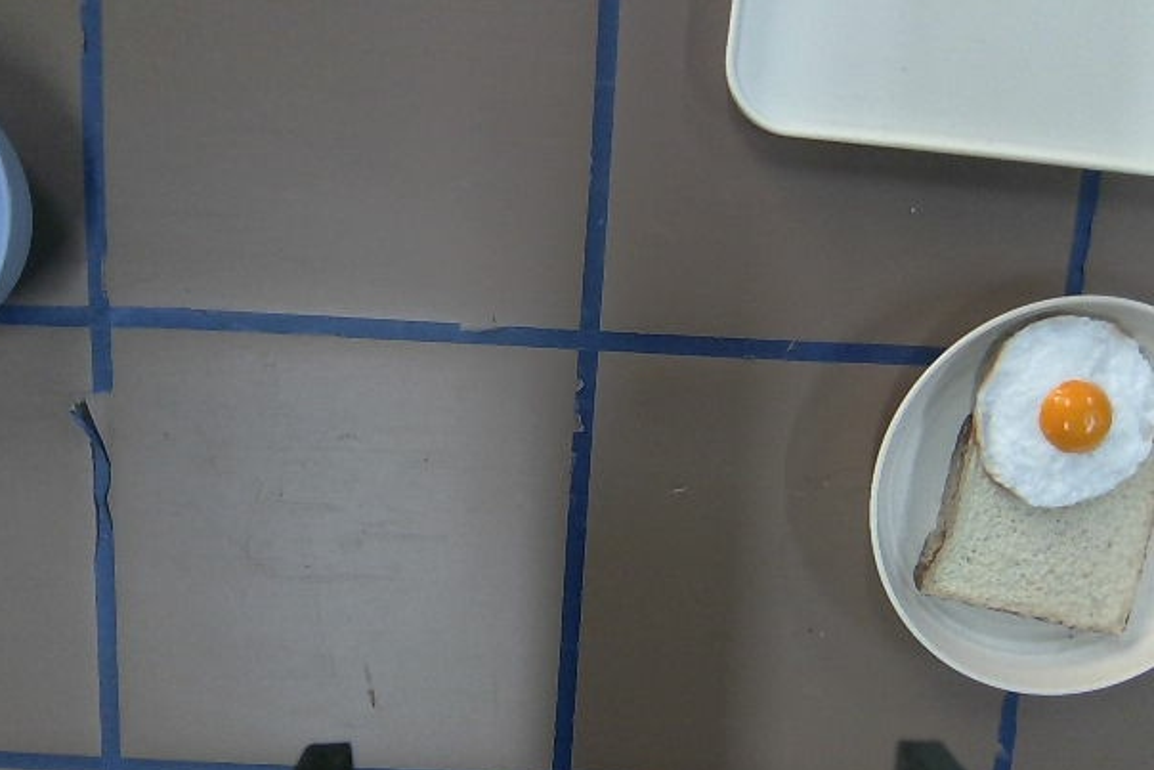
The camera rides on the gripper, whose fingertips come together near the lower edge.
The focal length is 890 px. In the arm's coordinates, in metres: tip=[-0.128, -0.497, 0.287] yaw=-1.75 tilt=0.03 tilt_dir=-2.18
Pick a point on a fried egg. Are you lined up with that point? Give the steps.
Fried egg: at (1067, 390)
Spot straight below the gripper: (561, 488)
Offset right in the picture ≈ 0.238 m
Offset up in the picture ≈ 0.046 m
Picture right, in the arm's axes = (cos(yaw), sin(yaw)) = (cos(-1.75), sin(-1.75)) = (-0.178, -0.984)
Picture up, in the arm's axes = (-sin(yaw), cos(yaw)) = (0.984, -0.178)
Move = offset right * picture right + offset up * picture up = 0.238 * (-0.178, -0.984) + 0.046 * (0.984, -0.178) = (0.003, -0.242) m
New position = tip + move = (-0.128, -0.497) + (0.003, -0.242) = (-0.125, -0.739) m
Length of the move = sqrt(0.003^2 + (-0.242)^2) = 0.242 m
Lined up (within 0.02 m)? 0.242 >= 0.02, so no
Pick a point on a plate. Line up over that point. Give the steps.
Plate: at (1015, 654)
Spot straight below the gripper: (561, 488)
Offset right in the picture ≈ 0.231 m
Offset up in the picture ≈ -0.090 m
Picture right, in the arm's axes = (cos(yaw), sin(yaw)) = (cos(-1.75), sin(-1.75)) = (-0.178, -0.984)
Picture up, in the arm's axes = (-sin(yaw), cos(yaw)) = (0.984, -0.178)
Move = offset right * picture right + offset up * picture up = 0.231 * (-0.178, -0.984) + (-0.090) * (0.984, -0.178) = (-0.130, -0.211) m
New position = tip + move = (-0.128, -0.497) + (-0.130, -0.211) = (-0.258, -0.708) m
Length of the move = sqrt((-0.130)^2 + (-0.211)^2) = 0.248 m
Lined up already (within 0.02 m)? 0.248 >= 0.02, so no
